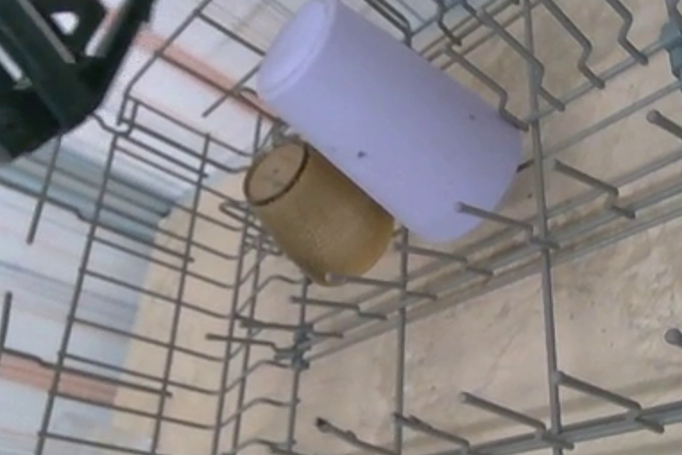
1. What's the minimum gripper opening that fits around the pale lavender cup at x=425, y=147?
approx. 0.068 m
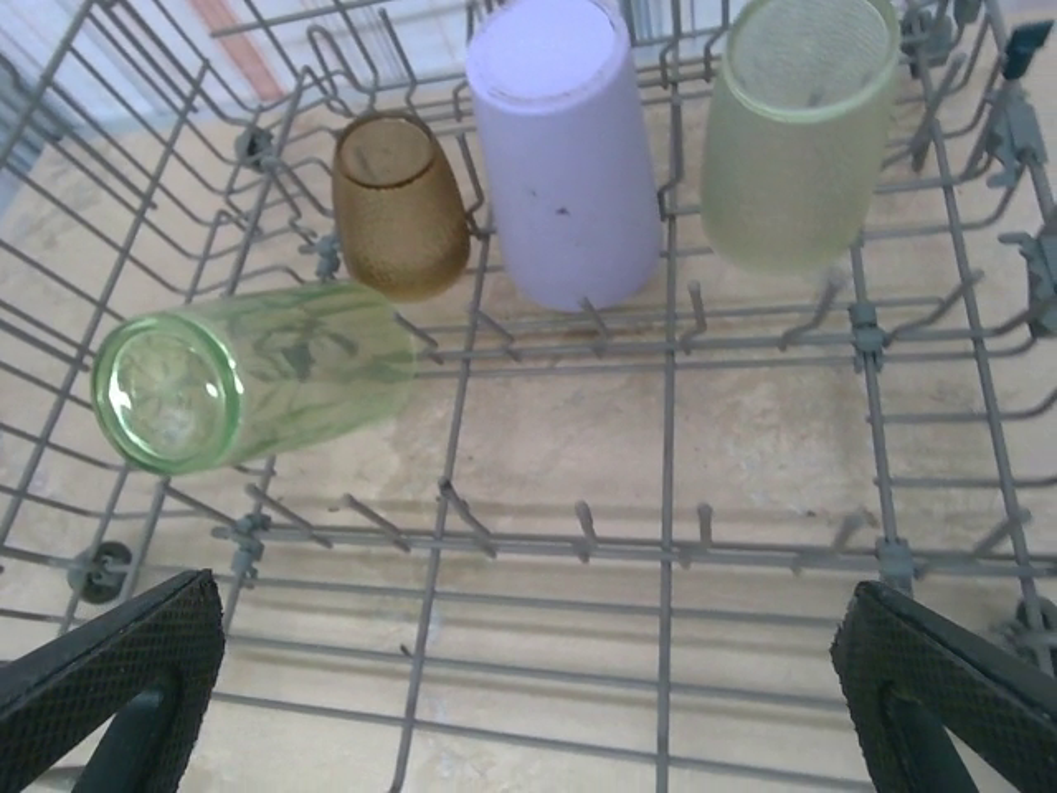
2. What's the minimum gripper opening that fits around the translucent green tumbler at x=240, y=379?
approx. 0.065 m
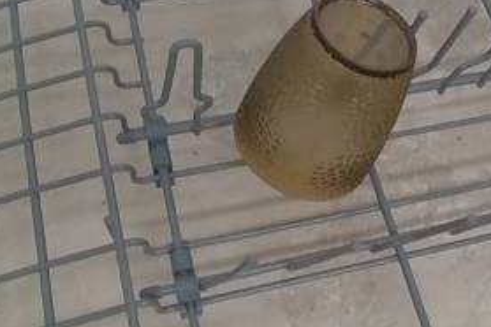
3. What's the minimum gripper opening that fits around the amber-brown plastic tumbler at x=324, y=99?
approx. 0.064 m
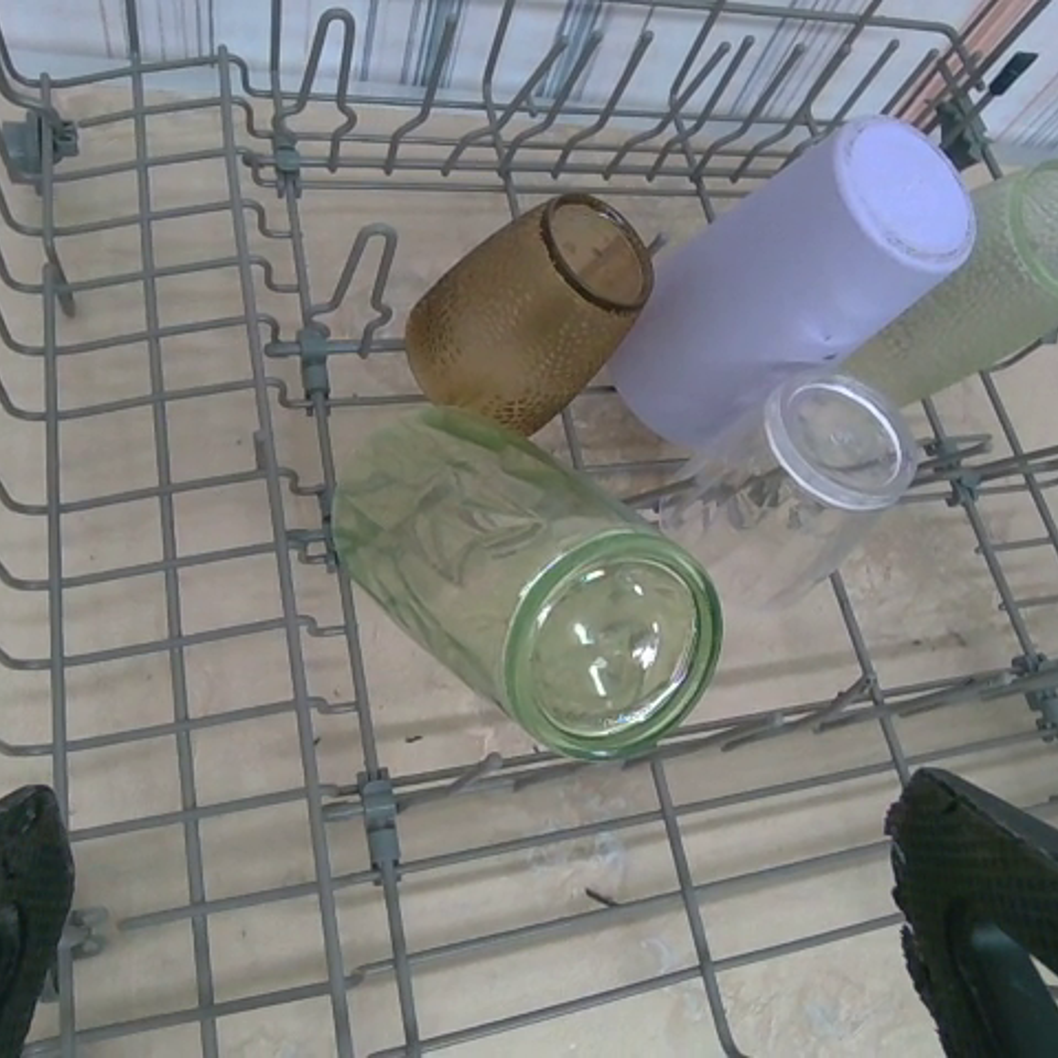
4. What's the minimum gripper opening that fits around the amber cup at x=512, y=331?
approx. 0.064 m
